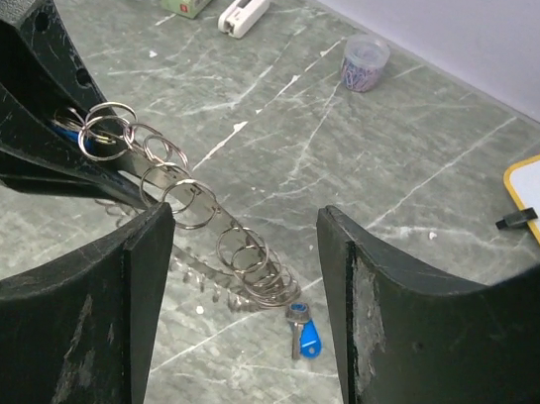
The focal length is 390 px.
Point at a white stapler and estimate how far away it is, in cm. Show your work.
Pixel: (250, 4)
Edge pixels: (233, 2), (255, 21)
Span in the image = √((255 - 233)² + (21 - 2)²) = 29 px
Real span ≈ 4.3 cm
Distance from the camera = focal length × real span / span in the image = 390 × 4.3 / 29 = 57.8 cm
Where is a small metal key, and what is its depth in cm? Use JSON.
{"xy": [298, 313], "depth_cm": 37.7}
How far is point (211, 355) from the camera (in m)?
0.352
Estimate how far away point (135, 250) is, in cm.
10.1
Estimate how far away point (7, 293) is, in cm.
6.5
